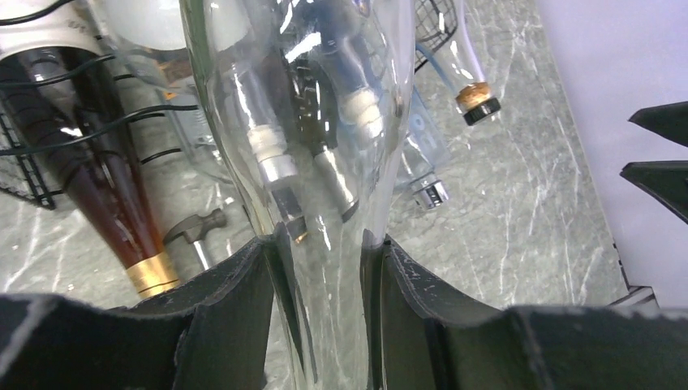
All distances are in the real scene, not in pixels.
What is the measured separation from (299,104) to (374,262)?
0.185 ft

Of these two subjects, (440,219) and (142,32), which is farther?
(440,219)

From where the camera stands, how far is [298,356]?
0.117 m

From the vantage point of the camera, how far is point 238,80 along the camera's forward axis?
0.326 feet

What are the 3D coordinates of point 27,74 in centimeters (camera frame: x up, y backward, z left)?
(8.1, -23.0, 20.9)

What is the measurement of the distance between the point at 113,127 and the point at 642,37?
734mm

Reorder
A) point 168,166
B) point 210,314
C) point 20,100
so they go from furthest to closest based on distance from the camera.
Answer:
point 168,166
point 20,100
point 210,314

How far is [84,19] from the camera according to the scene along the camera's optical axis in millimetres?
264

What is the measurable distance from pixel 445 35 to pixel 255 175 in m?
0.236

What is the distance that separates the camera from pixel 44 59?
0.234 meters

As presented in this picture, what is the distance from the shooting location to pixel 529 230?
502 mm

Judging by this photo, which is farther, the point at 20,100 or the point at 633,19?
the point at 633,19

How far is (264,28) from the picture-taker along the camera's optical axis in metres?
0.092

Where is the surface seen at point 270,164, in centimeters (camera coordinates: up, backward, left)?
(0.9, -10.1, 2.1)

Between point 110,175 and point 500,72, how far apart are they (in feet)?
1.784

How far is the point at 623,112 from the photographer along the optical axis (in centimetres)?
58.3

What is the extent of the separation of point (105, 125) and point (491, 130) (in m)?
0.472

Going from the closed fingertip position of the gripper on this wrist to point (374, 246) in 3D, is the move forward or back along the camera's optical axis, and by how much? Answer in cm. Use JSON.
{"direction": "back", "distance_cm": 3.3}

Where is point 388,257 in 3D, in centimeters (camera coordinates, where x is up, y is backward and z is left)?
(-1.9, -11.2, -1.4)

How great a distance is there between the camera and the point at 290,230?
0.344 feet

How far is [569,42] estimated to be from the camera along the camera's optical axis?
640mm

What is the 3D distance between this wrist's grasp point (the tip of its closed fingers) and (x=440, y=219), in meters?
0.318

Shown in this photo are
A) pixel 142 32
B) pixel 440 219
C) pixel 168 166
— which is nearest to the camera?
pixel 142 32

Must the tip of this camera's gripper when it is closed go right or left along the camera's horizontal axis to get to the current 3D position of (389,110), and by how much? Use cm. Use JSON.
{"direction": "right", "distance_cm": 1.9}

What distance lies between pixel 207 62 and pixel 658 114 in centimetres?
39.3

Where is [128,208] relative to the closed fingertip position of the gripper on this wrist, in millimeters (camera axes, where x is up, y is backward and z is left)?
(9, -108, 153)

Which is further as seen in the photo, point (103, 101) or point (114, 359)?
point (103, 101)
